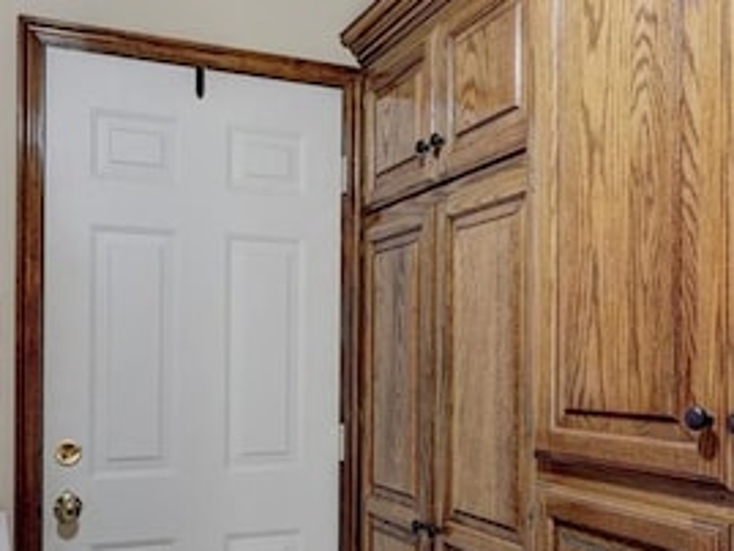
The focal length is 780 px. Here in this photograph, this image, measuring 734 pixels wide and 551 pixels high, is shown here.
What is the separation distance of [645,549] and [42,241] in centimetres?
154

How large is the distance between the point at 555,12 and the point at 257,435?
1.33m

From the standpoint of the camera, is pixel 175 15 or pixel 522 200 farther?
pixel 175 15

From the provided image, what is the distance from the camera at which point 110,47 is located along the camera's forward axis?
6.76ft

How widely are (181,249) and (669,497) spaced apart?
4.66 feet

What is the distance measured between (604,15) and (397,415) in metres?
1.13

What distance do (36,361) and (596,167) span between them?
1.38 meters

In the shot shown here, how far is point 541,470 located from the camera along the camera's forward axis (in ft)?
4.33

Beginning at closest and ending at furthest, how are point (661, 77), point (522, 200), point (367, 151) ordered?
1. point (661, 77)
2. point (522, 200)
3. point (367, 151)

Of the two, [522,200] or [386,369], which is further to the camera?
[386,369]

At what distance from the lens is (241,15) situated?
224cm

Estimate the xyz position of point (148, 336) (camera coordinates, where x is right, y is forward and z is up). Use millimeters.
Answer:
(-591, 2032, -170)

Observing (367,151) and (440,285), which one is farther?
(367,151)

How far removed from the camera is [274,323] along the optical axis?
2.19 metres

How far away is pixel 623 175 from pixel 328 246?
1.20 metres

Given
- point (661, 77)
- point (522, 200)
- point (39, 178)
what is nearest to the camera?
point (661, 77)

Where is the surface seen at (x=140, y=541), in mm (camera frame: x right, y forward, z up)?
(-609, 1959, -713)

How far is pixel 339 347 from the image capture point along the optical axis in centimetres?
227

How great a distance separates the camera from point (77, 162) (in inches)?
78.8

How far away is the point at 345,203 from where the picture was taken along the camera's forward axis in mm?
2310

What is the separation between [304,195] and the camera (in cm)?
227

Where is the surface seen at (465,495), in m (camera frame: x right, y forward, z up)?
(0.22, 1.74, -0.51)

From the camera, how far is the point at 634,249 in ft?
3.79
